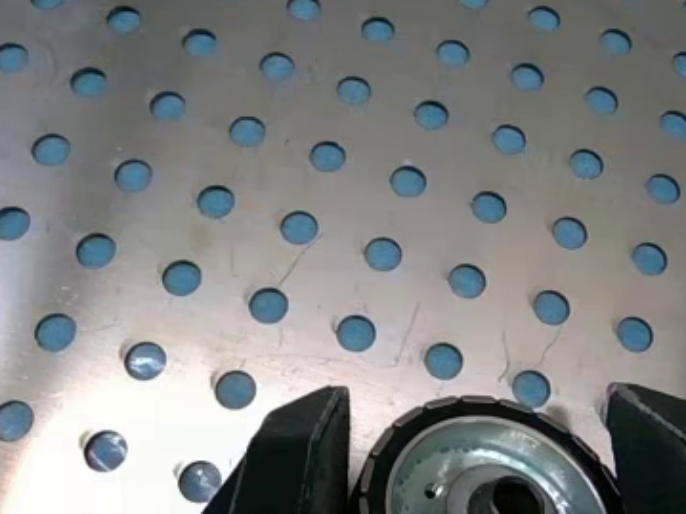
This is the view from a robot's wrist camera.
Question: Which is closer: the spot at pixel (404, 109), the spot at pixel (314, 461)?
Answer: spot at pixel (314, 461)

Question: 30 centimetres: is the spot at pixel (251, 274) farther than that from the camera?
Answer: No

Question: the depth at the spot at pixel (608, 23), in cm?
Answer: 16.4

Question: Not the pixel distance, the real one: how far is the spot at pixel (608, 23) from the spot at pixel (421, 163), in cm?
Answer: 5.5

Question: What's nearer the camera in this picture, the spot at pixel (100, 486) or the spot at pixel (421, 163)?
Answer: spot at pixel (100, 486)

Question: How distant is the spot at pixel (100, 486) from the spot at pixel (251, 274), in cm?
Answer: 4.3

